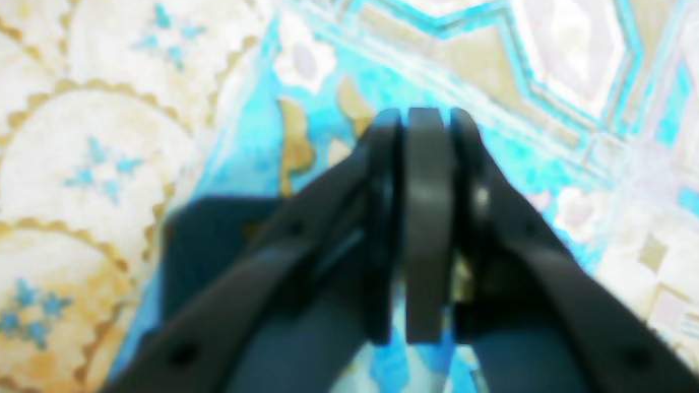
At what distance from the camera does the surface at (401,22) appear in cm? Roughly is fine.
15 cm
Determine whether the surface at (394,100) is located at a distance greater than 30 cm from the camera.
no
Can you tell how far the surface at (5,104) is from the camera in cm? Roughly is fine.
14 cm
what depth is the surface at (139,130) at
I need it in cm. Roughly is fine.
14 cm
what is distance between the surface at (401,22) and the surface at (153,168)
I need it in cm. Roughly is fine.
7 cm
